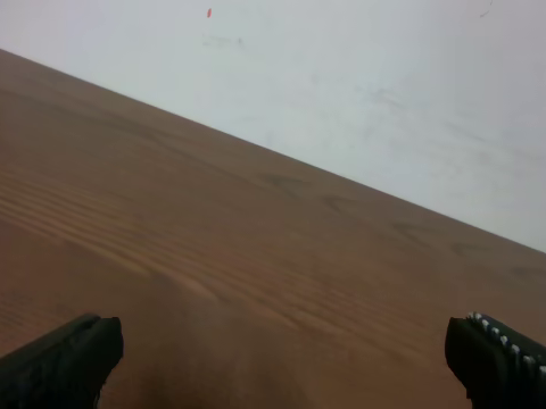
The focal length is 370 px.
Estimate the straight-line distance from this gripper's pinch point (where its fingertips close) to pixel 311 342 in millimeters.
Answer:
235

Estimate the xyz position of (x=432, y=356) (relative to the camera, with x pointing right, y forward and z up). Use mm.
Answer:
(151, 342, -144)

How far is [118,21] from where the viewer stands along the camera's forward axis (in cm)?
56.5

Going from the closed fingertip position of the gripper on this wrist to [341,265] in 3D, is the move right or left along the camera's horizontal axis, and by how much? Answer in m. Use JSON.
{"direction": "right", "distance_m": 0.076}

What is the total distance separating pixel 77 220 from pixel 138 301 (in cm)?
11.0

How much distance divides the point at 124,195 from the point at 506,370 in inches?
15.34

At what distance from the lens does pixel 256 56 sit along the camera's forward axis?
21.91 inches

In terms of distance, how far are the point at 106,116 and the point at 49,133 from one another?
98mm

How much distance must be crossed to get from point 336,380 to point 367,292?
4.84 inches

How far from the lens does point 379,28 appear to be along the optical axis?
51.1 cm

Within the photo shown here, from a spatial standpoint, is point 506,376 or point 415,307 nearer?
point 506,376

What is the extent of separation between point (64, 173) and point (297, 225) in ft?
0.871

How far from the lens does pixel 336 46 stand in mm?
532

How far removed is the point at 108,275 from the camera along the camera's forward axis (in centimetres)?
30.7

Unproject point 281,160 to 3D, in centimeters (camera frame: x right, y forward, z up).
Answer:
(1.4, 60.1, 7.1)

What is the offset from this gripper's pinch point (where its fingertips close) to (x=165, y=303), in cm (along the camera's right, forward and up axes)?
(-8.9, 20.5, -4.6)

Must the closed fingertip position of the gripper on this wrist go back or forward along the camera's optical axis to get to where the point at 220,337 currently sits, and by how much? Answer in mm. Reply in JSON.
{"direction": "forward", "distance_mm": 194}

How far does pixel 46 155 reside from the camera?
0.417 meters

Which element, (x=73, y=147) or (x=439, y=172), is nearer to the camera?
(x=73, y=147)

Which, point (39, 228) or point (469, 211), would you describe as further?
point (469, 211)

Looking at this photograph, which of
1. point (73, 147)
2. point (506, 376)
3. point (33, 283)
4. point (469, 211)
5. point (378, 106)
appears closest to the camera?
point (506, 376)

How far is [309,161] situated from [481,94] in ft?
0.909

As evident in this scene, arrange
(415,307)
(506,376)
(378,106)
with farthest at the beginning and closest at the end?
(378,106) → (415,307) → (506,376)

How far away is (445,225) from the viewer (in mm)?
596

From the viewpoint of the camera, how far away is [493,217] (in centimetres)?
61.8

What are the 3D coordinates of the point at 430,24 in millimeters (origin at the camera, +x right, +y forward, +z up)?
(217, 497, 248)

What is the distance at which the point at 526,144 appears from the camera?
552mm
